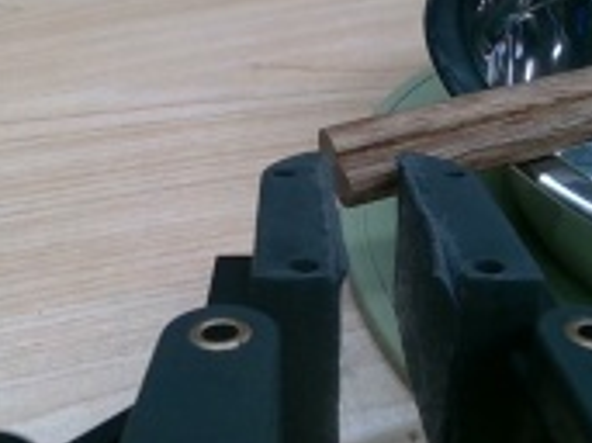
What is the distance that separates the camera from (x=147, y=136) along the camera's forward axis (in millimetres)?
201

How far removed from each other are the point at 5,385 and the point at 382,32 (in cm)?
15.4

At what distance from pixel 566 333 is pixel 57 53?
0.195 metres

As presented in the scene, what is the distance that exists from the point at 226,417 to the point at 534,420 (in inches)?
1.28

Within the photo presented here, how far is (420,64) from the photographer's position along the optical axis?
0.743 feet

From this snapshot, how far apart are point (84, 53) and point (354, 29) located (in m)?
0.085

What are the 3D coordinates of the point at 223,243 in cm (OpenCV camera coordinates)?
(-1.7, 0.5, 17.5)

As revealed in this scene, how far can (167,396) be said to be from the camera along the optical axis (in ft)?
0.209

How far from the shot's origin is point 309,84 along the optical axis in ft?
0.718

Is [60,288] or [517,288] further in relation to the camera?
[60,288]

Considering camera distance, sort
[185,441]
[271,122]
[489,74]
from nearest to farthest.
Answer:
[185,441] < [489,74] < [271,122]

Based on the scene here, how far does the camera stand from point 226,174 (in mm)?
191

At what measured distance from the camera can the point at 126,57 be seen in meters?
0.227

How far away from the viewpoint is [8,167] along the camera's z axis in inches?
7.55

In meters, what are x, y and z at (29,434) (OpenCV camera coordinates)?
(-0.049, 0.039, 0.139)

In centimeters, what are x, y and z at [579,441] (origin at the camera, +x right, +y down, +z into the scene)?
(2.4, 1.8, 6.4)

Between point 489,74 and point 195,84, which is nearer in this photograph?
point 489,74

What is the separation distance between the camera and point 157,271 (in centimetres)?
16.9

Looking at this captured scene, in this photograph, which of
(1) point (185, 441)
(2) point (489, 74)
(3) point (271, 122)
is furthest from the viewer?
(3) point (271, 122)

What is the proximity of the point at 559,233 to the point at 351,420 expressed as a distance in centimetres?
5.2

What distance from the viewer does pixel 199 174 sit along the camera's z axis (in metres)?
0.191

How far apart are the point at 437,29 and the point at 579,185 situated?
60mm
